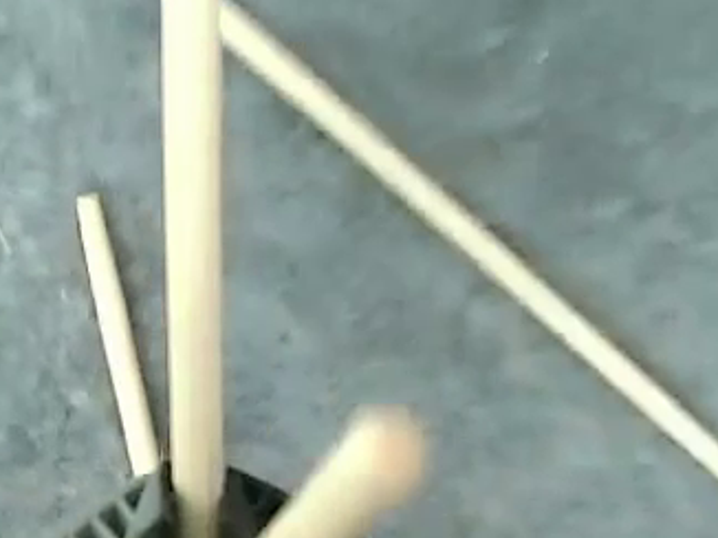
camera depth of the long chopstick at (512, 278)	209 millimeters
camera depth of point (390, 115)	199 millimeters
point (529, 117) z-depth	205 millimeters
line length point (474, 128) to the long chopstick at (512, 278)	32 millimeters
point (390, 115) to point (575, 223) straight line	45 millimeters
Euclidean distance point (529, 117) to point (329, 71)	41 millimeters
